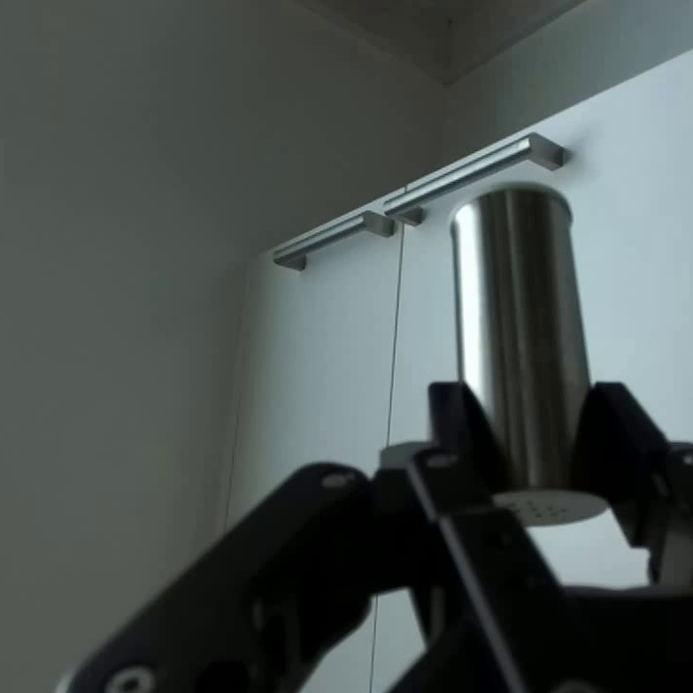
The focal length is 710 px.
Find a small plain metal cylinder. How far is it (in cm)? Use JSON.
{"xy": [519, 309], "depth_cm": 16.2}
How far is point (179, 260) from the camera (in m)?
0.843
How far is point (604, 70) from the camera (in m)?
0.906
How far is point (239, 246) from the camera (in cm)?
89.0
